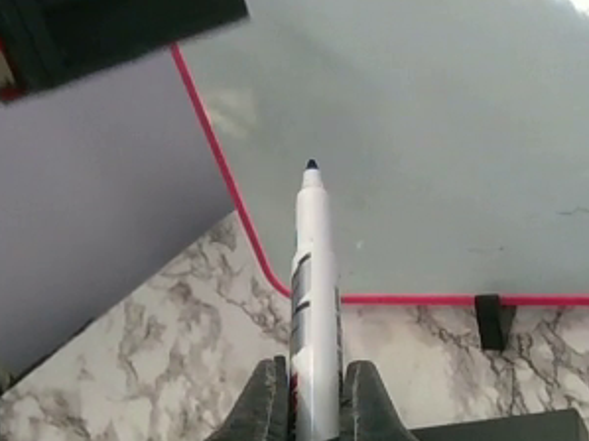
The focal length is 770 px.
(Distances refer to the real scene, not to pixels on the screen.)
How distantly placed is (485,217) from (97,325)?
0.355 meters

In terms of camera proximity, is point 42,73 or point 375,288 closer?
point 42,73

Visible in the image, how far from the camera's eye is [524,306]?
425 millimetres

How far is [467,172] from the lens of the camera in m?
0.382

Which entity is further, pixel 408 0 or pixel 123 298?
pixel 123 298

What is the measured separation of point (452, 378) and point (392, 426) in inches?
12.85

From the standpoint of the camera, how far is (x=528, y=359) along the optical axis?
0.403 metres

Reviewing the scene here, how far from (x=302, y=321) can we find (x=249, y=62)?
290mm

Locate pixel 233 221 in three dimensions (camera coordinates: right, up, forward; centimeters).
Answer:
(-4.8, -0.2, 62.1)

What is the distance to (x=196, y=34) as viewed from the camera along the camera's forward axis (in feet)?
0.924

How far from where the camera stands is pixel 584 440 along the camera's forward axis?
31.7 cm

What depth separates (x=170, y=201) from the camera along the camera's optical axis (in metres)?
0.651

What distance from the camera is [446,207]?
1.311ft

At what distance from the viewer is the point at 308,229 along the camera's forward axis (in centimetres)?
16.7

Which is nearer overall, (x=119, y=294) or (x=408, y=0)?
(x=408, y=0)

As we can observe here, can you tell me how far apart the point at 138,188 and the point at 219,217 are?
0.248 ft

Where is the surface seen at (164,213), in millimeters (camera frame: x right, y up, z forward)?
(-107, 5, 653)

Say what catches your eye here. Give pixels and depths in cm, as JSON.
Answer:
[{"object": "marker", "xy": [312, 274], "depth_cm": 15.6}]
